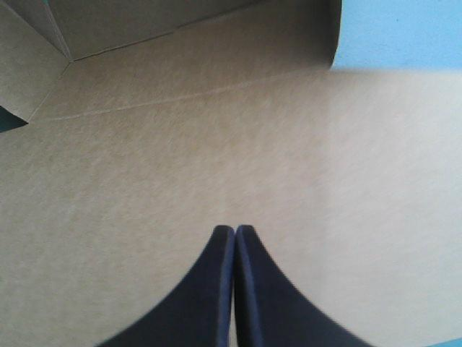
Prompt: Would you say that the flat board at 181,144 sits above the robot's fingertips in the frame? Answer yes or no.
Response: yes

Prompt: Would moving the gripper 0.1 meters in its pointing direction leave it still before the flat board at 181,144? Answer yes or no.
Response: yes

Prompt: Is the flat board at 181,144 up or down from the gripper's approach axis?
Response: down

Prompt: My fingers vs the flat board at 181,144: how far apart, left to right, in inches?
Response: left by 1.9 inches

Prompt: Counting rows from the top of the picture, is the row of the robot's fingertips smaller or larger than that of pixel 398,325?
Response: smaller

